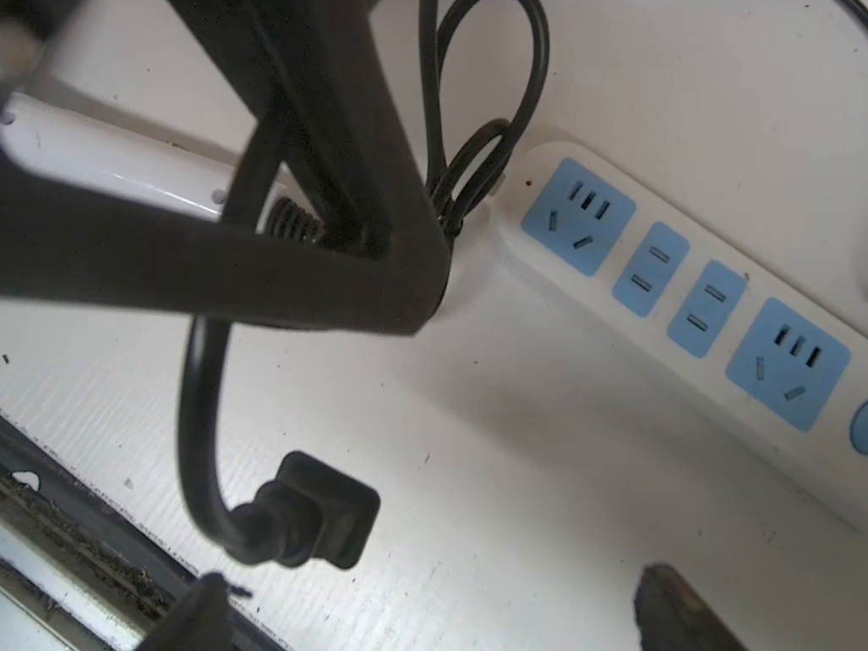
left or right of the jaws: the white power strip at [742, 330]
My answer: right.
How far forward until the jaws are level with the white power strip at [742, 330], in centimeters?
About 12.0 cm, forward only.
